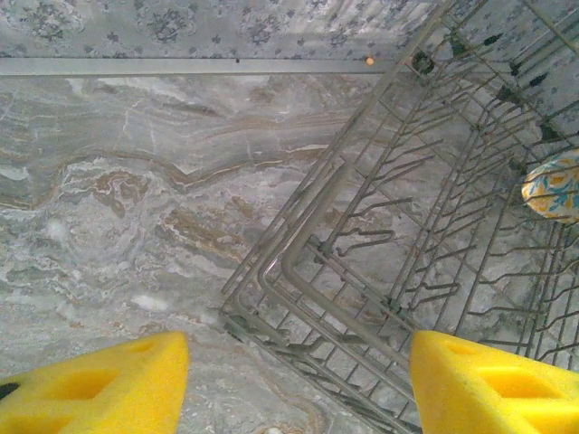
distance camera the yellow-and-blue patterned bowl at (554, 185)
About 20.3 inches.
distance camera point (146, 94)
About 15.7 inches.
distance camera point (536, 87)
About 27.2 inches.
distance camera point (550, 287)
About 20.7 inches.
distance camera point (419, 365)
About 3.4 inches.
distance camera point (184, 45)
About 16.9 inches.
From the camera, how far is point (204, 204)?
About 15.2 inches.
